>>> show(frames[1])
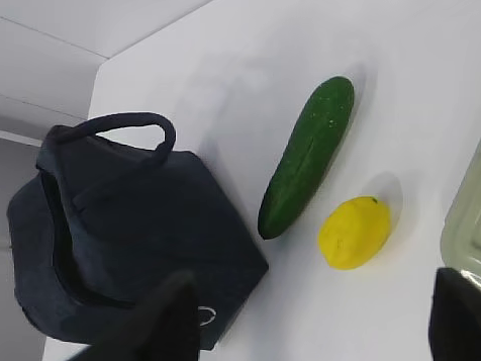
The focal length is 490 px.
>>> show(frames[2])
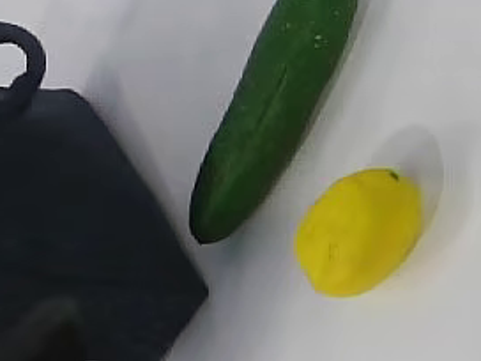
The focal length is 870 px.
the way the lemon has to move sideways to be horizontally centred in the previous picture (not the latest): left.
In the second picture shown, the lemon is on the right.
